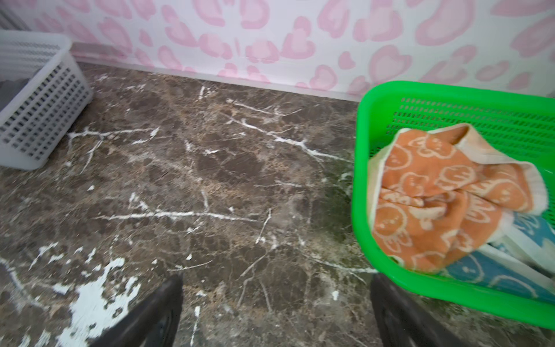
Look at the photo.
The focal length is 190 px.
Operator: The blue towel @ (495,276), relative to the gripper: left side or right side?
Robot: Right.
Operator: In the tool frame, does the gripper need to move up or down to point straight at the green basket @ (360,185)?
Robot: Down.
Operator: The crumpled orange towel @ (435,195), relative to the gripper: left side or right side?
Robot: Right.
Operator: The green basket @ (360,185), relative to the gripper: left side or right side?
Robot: Right.
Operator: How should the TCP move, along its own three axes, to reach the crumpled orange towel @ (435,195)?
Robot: Right by 225 mm, down by 60 mm and forward by 164 mm.
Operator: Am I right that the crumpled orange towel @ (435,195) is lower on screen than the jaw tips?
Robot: No.
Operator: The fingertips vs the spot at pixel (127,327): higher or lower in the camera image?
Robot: Higher.
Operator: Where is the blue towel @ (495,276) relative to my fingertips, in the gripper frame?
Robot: Right by 273 mm, down by 127 mm and forward by 96 mm.
